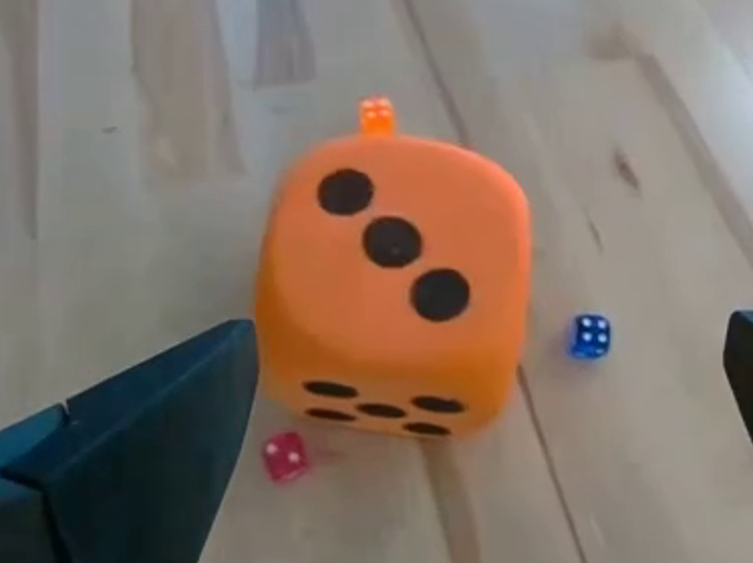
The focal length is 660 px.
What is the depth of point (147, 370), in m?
0.083
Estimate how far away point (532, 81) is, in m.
0.335
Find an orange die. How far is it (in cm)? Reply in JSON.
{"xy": [393, 278], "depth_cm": 18.6}
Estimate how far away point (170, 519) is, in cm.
7.9
